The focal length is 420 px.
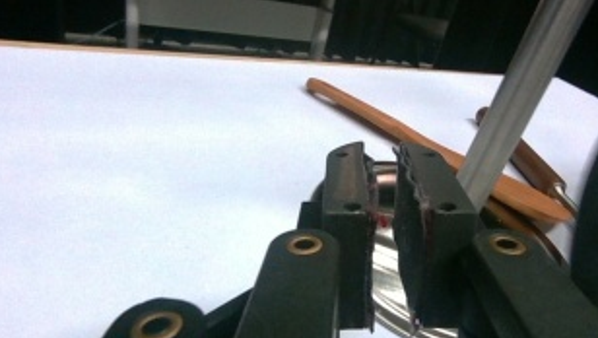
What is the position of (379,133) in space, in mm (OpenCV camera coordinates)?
(62, -27, 319)

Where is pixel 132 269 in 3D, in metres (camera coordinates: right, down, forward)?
(-0.064, 0.039, 0.170)

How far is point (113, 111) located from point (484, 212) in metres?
0.228

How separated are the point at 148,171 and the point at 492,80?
458 millimetres

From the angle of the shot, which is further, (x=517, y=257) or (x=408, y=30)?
(x=408, y=30)

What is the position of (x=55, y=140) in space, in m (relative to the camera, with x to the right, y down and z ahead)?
(-0.125, -0.015, 0.231)

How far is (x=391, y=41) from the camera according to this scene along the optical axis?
6.328 feet

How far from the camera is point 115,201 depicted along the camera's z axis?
0.201 metres

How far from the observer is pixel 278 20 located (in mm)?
1682

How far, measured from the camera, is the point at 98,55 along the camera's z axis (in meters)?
0.328

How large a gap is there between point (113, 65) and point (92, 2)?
1.667 m

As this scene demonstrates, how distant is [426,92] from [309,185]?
23.9 centimetres

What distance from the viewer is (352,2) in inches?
71.02

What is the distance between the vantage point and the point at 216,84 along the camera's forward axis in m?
0.331

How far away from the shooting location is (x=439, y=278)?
7.7cm

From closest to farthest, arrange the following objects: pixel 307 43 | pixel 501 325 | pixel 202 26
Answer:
pixel 501 325, pixel 202 26, pixel 307 43

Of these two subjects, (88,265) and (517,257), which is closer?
(517,257)

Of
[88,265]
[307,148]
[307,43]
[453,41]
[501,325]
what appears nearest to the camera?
[501,325]

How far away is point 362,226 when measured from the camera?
0.078 metres

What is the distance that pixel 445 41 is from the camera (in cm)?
151.5

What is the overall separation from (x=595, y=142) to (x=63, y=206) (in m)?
0.473

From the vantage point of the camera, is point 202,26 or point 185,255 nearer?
point 185,255

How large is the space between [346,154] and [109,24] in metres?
1.934
